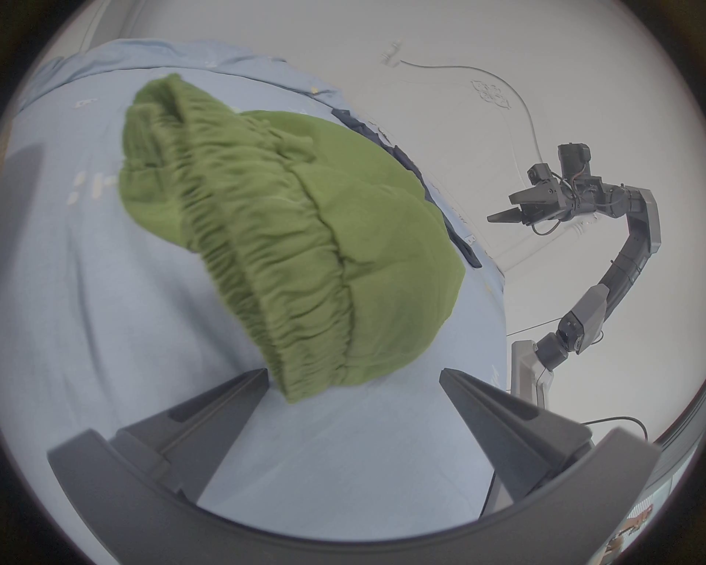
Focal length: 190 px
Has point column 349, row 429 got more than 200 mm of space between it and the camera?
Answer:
No
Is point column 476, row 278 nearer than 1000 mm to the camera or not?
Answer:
Yes
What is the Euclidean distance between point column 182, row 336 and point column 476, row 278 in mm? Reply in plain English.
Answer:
About 521 mm apart.
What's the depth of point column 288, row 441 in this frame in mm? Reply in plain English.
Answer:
Estimated at 68 mm.
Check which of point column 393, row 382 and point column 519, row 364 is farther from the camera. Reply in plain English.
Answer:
My answer is point column 519, row 364.
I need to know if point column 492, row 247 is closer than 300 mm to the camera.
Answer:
No
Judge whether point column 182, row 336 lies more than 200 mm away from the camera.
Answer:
No
